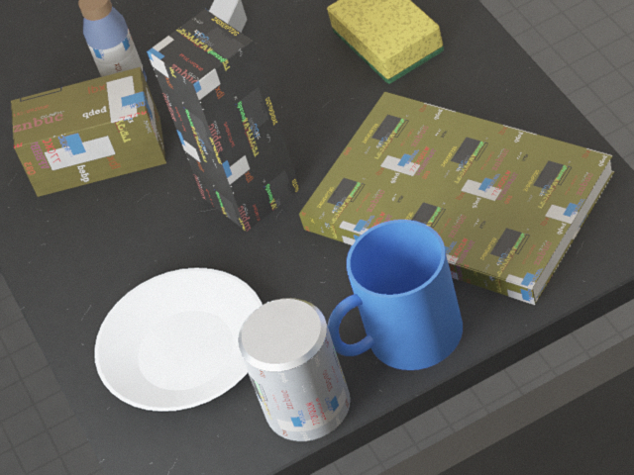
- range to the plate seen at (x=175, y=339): 1.7 meters.
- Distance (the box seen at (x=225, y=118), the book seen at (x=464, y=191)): 0.2 meters.
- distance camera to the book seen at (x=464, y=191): 1.7 meters.
